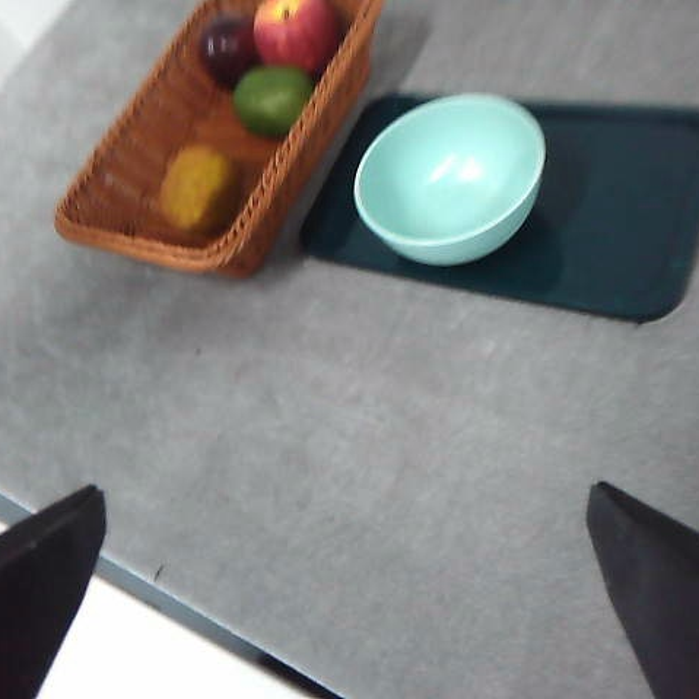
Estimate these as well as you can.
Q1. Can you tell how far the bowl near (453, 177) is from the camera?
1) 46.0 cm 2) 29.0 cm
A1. 1

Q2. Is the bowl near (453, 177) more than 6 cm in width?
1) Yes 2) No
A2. 1

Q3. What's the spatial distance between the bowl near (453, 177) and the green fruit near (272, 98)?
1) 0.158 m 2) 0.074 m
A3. 1

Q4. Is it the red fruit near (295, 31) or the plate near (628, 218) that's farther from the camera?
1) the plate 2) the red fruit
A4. 2

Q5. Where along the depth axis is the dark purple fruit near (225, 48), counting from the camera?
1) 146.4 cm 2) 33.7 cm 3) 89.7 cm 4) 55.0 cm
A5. 4

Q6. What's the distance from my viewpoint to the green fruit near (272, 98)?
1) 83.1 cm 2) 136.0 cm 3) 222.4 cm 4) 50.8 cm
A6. 4

